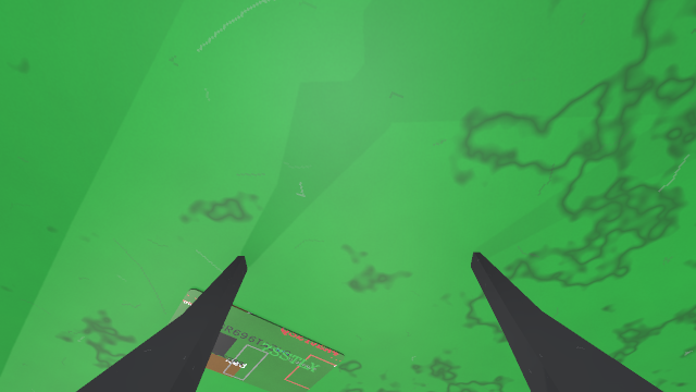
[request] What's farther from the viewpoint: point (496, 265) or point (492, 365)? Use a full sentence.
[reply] Comparing how far point (496, 265) and point (492, 365) are from the camera, the farther is point (492, 365).
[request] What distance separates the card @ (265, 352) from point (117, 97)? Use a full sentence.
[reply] The card @ (265, 352) and point (117, 97) sit about 5.2 in from each other.
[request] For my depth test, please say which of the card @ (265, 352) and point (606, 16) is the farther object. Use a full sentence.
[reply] Comparing point (606, 16) and the card @ (265, 352), the more distant object is the card @ (265, 352).
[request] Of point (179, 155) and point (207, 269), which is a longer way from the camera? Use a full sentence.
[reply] Seen from the camera, of point (179, 155) and point (207, 269) the further one is point (207, 269).
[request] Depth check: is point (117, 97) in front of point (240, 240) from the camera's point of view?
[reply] Yes.
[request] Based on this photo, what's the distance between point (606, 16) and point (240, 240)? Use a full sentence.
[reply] The estimated distance from point (240, 240) to point (606, 16) is 5.5 in.
